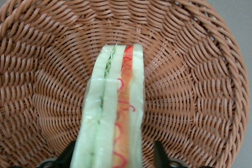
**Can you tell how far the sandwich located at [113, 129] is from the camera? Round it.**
about 12 centimeters

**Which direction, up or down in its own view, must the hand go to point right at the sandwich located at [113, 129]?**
up

